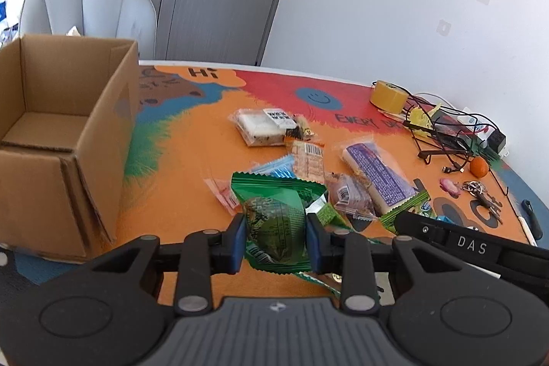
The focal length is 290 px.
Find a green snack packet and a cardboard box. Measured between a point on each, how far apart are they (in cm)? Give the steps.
Green snack packet: at (274, 203), depth ≈ 14.2 cm
Cardboard box: at (55, 101), depth ≈ 25.2 cm
Difference in the image plane ≈ 26.8 cm
Depth difference = 25.2 - 14.2 = 11.0 cm
Total distance = √(difference in the image plane² + depth difference²) = √(26.8² + 11.0²) = 29.0 cm
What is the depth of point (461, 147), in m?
0.540
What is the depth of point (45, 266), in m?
0.140
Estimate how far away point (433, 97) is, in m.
0.841
